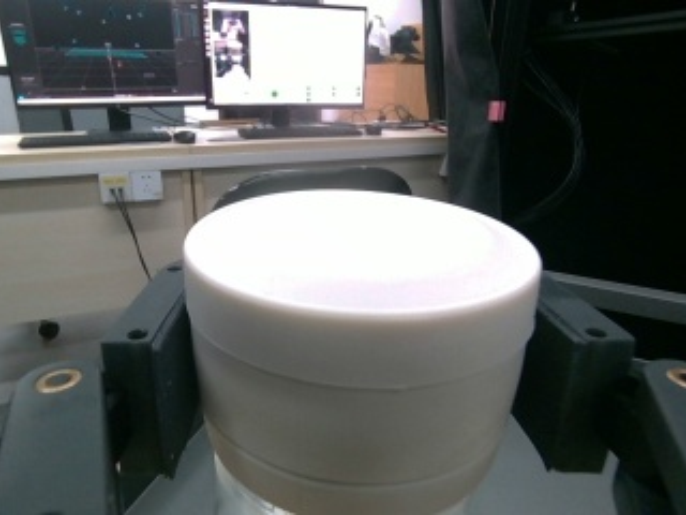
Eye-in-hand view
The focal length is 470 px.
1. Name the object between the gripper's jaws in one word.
Container
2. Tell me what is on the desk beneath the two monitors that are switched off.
The two monitors are actually switched on, and there are keyboards on the desk beneath them.
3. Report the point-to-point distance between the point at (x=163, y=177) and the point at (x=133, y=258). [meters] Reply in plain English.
The distance is about 0.28 m.
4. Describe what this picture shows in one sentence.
A dark gripper has a round white container between its jaws, with a desk, computer screens and a black chair in the background.
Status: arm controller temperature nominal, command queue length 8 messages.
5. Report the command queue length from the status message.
The command queue length is 8 messages.
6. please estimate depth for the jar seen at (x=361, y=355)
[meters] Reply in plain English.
Maybe 0.06 m.
